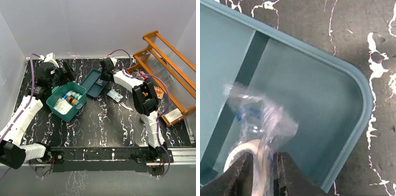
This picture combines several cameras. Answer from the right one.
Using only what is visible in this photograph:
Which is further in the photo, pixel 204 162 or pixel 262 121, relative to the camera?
pixel 204 162

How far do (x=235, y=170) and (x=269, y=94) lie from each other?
0.083m

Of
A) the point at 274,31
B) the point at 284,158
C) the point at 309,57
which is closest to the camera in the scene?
the point at 284,158

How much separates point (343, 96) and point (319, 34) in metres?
0.041

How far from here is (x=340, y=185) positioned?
0.181 metres

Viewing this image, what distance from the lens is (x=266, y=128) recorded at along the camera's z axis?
15.6 cm

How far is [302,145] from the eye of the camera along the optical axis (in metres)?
0.182

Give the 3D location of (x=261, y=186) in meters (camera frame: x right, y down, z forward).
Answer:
(-0.022, 0.054, 0.166)

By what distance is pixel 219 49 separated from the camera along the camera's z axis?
0.192 m

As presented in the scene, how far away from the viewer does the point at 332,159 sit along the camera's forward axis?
0.556 ft

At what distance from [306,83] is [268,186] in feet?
0.225

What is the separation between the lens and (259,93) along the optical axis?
0.186 m

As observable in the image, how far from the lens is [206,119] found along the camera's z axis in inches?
7.75

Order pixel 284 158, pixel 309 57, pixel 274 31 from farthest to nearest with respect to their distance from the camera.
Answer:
1. pixel 309 57
2. pixel 274 31
3. pixel 284 158

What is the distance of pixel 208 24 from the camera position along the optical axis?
192 mm

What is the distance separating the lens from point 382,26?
17.2cm

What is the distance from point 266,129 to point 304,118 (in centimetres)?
3.3

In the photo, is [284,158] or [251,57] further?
[251,57]

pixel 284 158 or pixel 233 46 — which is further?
pixel 233 46

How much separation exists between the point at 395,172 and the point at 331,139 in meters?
0.044

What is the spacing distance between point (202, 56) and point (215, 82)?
0.066 feet

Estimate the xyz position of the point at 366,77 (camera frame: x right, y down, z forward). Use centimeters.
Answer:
(4.1, -1.2, 17.4)

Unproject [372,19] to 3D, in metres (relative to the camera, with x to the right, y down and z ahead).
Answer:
(0.043, -0.046, 0.172)
